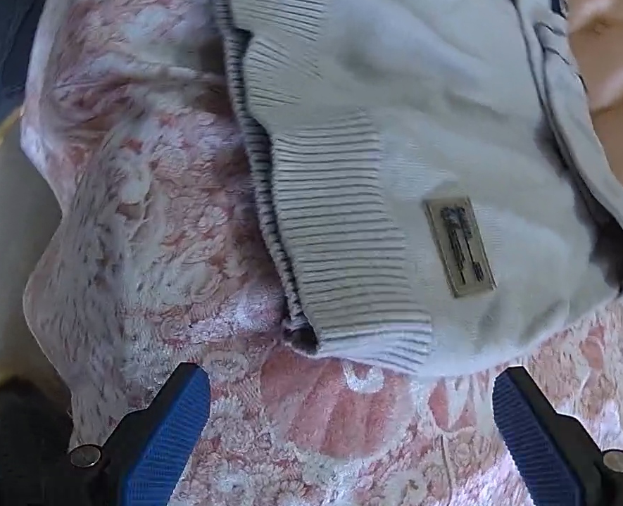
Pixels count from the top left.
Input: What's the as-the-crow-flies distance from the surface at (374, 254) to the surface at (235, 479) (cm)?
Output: ~7.9cm
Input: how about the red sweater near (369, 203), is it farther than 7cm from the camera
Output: not in the image
